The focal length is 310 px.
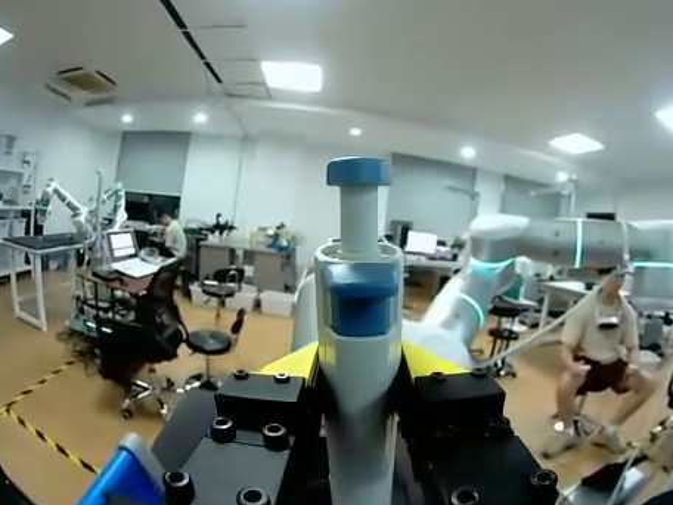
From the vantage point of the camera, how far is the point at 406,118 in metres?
3.728

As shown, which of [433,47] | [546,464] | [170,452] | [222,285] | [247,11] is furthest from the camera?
[222,285]

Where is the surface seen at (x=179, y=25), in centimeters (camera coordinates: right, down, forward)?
(-128.5, -173.0, 174.8)

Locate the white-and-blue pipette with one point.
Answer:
(357, 287)

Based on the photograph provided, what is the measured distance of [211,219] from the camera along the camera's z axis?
517.7 cm

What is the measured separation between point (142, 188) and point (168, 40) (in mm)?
3848

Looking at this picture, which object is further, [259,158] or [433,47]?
[259,158]

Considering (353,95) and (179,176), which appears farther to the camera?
(179,176)

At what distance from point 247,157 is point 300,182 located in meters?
1.056

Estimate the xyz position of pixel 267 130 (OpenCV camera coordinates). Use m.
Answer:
(-1.142, -1.960, 4.747)

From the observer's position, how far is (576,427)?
1.408m

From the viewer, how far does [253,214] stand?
5099 millimetres

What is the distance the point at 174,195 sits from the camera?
200.97 inches

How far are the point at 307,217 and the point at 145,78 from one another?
134.30 inches

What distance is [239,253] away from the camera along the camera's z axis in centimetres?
413.4

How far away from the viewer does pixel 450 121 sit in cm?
360.8

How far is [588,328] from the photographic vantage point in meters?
1.473

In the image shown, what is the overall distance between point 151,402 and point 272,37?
2.802 meters
